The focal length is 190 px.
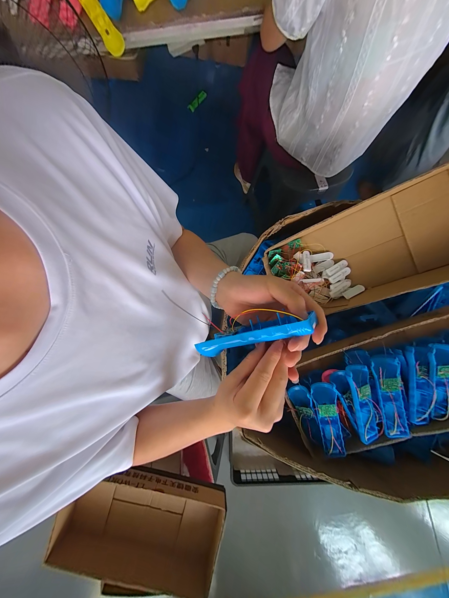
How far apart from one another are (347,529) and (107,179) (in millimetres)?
2096

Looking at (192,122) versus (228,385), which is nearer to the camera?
(228,385)

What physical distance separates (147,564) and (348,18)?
4.490 ft

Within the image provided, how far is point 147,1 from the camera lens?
0.551m

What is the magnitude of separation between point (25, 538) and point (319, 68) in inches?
111.69

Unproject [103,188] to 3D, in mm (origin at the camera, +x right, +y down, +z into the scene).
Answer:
(-120, -110, 191)

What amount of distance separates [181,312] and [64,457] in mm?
220

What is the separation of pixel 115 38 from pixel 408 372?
1163 millimetres

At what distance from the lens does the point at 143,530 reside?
0.575m

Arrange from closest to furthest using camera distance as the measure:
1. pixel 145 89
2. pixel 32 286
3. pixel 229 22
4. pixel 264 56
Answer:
pixel 32 286, pixel 229 22, pixel 264 56, pixel 145 89

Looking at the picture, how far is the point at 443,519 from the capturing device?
4.134 feet

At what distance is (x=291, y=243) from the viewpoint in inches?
21.69

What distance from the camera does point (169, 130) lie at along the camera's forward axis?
150.7 centimetres

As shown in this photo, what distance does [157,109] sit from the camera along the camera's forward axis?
145.7cm

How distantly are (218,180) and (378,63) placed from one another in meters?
1.136

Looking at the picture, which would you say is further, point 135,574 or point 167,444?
point 135,574

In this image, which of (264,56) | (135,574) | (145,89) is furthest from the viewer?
(145,89)

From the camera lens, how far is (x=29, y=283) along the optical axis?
13.6 centimetres

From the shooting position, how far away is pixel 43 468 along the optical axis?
16.4cm

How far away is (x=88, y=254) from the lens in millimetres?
172

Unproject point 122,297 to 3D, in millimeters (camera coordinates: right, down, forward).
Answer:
(-113, -2, 212)

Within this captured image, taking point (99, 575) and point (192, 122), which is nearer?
point (99, 575)

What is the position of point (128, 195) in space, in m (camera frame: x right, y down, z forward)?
(-0.109, -0.117, 0.218)
